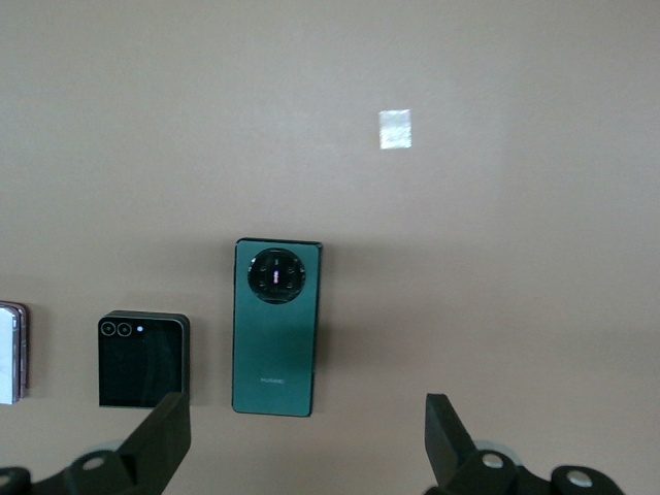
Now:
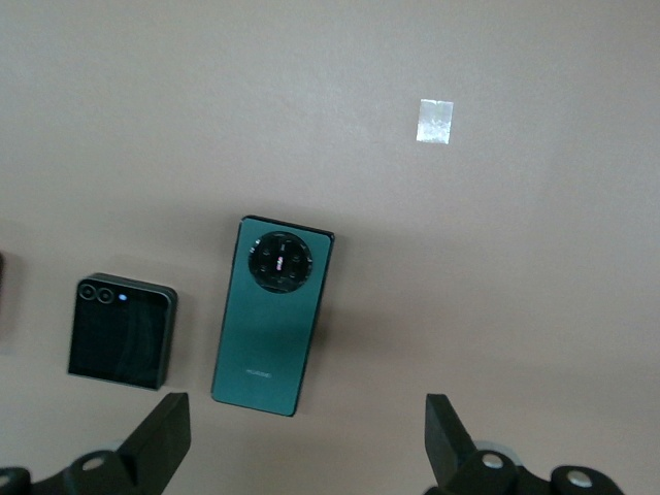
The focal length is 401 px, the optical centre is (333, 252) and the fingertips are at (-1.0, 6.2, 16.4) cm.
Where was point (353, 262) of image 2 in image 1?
[342, 267]
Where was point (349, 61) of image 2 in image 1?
[310, 88]
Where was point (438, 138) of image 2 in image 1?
[401, 144]
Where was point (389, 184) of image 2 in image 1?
[363, 191]
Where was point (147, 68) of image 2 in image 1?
[135, 123]
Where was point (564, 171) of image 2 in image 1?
[518, 156]
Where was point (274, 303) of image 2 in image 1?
[277, 313]
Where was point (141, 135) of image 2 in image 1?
[137, 182]
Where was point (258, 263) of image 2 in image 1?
[257, 279]
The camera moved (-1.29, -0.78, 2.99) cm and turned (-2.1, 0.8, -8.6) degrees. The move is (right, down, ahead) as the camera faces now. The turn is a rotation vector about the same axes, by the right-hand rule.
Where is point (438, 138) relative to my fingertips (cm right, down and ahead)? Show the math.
Same point in image 1: (401, 144)
Lens distortion: small
With the camera's turn undone = (401, 144) rotated by (2.1, -0.8, 8.6) degrees = (413, 140)
Disparity in x = 413 - 438 = -25 px
Pixels from centre = 413 - 333 = 80 px
Depth = (focal length × move right - pixels from centre × move ahead) / disparity = (401 × (-1.29) - 80 × 2.99) / (-25) = (-517.29 - 239.2) / (-25) = -756.49 / (-25) = 30.3 cm
Right of the camera = (x - centre x) × depth / focal length = (438 - 333) × 30.3 / 401 = 7.9 cm
Down from the camera = (y - centre y) × depth / focal length = (138 - 252) × 30.3 / 401 = -8.6 cm
From the fingertips = (right, down, depth) - fingertips = (7.9, -8.6, 30.3) - (-1.0, 6.2, 16.4) = (8.9, -14.8, 13.9) cm
Between the fingers? no
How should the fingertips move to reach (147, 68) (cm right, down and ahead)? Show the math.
Same point in image 1: (135, 123)
Lens distortion: small
With the camera's turn undone = (135, 123) rotated by (2.1, -0.8, 8.6) degrees = (148, 76)
Disparity in y = 76 - 68 = 8 px, too small to triangulate
Depth by eye ≈ 28.1 cm
Right of the camera = (x - centre x) × depth / focal length = (147 - 333) × 28.1 / 401 = -13.0 cm
Down from the camera = (y - centre y) × depth / focal length = (68 - 252) × 28.1 / 401 = -12.9 cm
From the fingertips = (right, down, depth) - fingertips = (-13.0, -12.9, 28.1) - (-1.0, 6.2, 16.4) = (-12.0, -19.1, 11.7) cm
Between the fingers? no
